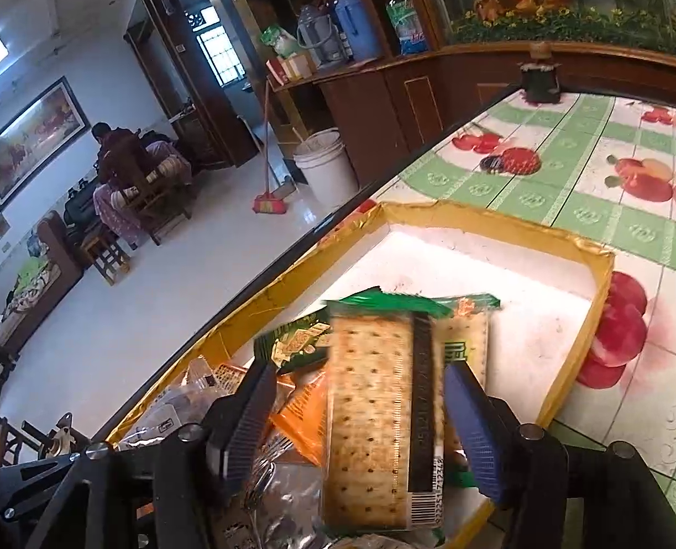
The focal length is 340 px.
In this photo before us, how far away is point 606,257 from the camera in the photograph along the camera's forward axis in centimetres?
13.3

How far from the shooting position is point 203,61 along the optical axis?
291.0cm

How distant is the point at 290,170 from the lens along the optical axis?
2444 mm

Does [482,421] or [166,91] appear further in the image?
[166,91]

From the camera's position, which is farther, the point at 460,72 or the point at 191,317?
the point at 191,317

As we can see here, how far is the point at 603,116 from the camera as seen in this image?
0.31m

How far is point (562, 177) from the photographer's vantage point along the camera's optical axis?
0.26 m

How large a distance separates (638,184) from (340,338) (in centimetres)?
29.6

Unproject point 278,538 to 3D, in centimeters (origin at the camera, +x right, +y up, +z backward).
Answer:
(-2.8, -11.8, -11.7)

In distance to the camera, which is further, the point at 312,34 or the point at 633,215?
the point at 312,34

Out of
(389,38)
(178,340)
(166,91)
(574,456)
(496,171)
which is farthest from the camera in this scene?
(166,91)

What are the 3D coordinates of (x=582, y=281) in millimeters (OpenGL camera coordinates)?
(135, -4, -153)

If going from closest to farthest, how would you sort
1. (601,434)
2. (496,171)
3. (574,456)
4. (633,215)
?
(574,456)
(601,434)
(633,215)
(496,171)

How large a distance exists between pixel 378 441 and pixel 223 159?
4.00 m

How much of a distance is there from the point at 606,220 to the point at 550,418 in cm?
19.0

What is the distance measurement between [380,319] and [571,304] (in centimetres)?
11.7

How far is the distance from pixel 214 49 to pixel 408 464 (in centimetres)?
543.3

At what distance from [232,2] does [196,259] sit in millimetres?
1730

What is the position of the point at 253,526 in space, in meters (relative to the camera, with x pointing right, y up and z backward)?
(-0.042, -0.119, -0.126)

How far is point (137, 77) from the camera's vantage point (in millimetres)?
3555

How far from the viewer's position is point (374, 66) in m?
1.22

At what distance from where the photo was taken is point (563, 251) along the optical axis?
15.6 centimetres

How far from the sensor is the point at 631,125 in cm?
27.4
